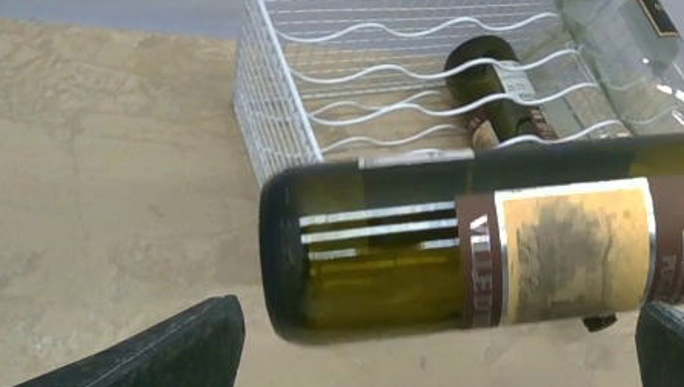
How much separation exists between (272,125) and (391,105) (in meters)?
0.174

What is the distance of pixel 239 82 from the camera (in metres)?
0.578

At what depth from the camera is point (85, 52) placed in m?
0.615

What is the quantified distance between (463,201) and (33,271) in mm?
372

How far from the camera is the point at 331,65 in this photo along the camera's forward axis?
2.118 feet

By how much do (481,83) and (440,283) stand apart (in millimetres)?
397

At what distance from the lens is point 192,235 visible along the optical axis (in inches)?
21.43

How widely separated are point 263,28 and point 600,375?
397mm

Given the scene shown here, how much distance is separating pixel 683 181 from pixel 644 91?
1.077 ft

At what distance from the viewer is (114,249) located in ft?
1.727

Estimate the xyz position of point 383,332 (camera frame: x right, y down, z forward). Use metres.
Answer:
(0.016, 0.052, 0.250)

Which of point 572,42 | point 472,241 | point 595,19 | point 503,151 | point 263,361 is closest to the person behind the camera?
point 472,241

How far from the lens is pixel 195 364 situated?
128mm

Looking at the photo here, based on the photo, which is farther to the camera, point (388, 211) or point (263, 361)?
point (263, 361)

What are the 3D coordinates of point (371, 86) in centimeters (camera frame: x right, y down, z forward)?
(3.1, -10.5, 66.1)

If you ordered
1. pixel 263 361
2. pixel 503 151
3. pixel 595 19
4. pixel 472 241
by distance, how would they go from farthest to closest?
pixel 595 19 > pixel 263 361 > pixel 503 151 > pixel 472 241

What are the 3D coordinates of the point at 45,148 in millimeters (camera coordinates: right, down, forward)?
(-222, -35, 559)

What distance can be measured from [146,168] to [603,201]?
41.5 cm

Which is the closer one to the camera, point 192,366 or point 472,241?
point 192,366

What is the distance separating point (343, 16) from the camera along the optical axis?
543 mm

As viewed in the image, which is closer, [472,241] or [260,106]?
[472,241]

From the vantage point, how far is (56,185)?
544 millimetres

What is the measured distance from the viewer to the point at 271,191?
246 millimetres
